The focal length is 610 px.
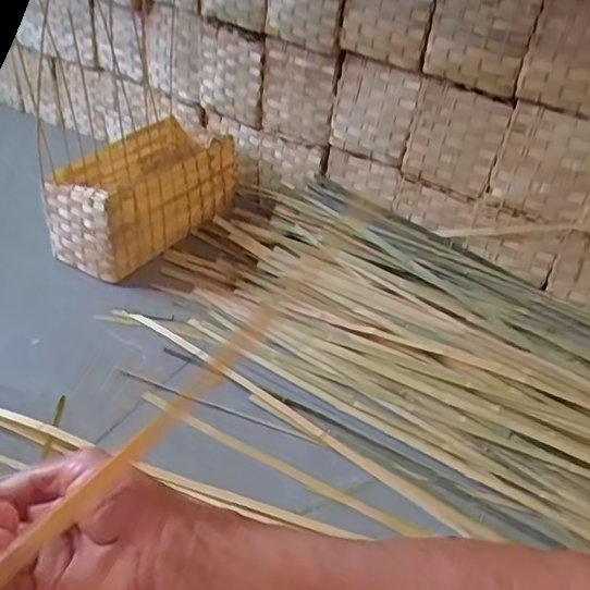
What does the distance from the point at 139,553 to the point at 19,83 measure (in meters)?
2.04

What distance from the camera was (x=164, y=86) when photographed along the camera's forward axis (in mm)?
1628

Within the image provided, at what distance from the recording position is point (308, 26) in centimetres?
134.0

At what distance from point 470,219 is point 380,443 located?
1.828ft

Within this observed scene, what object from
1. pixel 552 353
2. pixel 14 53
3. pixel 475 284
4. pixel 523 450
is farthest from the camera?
pixel 14 53

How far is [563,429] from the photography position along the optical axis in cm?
102.4

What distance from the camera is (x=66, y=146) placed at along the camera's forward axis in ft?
4.39

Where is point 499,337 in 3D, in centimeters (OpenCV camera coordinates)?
(38.7, 8.1, 114.7)

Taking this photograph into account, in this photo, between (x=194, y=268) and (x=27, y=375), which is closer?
(x=27, y=375)

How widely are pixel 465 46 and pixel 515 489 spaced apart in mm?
876

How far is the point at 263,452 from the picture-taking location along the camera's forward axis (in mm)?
989

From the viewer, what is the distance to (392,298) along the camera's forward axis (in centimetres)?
124.3

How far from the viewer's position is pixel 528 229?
1.23 m

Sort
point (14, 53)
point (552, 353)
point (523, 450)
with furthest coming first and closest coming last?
point (14, 53), point (552, 353), point (523, 450)

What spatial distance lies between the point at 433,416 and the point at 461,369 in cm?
10.9

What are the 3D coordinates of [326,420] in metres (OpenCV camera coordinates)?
(0.053, 0.217, 1.043)

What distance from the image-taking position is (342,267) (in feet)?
4.28

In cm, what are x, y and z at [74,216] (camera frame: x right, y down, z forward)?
(-46.0, -16.5, 126.2)

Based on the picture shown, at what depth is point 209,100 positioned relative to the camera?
1575 millimetres

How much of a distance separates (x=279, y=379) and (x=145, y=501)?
815 mm

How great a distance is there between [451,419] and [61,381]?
0.69 meters

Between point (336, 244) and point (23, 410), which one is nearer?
point (23, 410)

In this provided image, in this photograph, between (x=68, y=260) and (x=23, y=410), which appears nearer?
(x=23, y=410)
